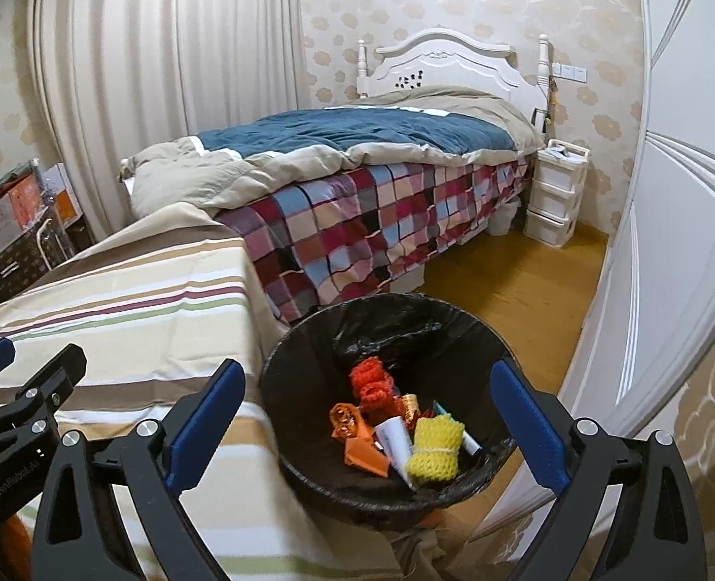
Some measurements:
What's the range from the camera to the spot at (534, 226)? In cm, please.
158.1 cm
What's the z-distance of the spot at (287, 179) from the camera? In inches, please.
23.6 in
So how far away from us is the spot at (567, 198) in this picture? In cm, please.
136.1 cm
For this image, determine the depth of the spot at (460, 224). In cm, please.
113.9 cm
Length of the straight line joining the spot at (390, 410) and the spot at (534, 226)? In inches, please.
64.7 in
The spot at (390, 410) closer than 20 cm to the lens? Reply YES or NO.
NO
